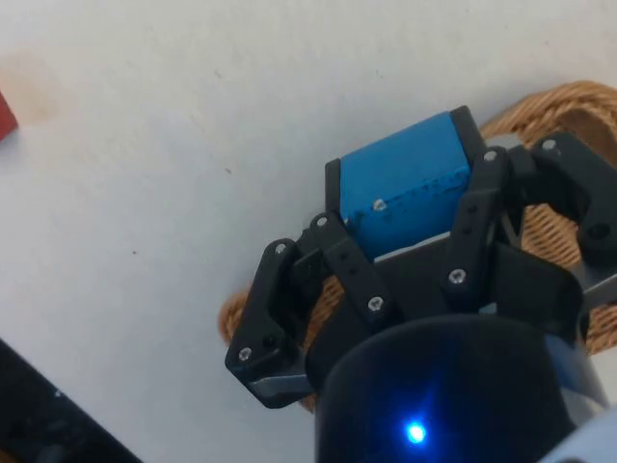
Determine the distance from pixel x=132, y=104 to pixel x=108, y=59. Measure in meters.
0.032

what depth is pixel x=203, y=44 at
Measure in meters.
0.374

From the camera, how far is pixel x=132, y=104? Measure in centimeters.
40.1

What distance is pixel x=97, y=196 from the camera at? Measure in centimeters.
44.5

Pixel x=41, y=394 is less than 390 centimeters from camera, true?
yes

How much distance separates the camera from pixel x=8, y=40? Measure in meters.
0.384

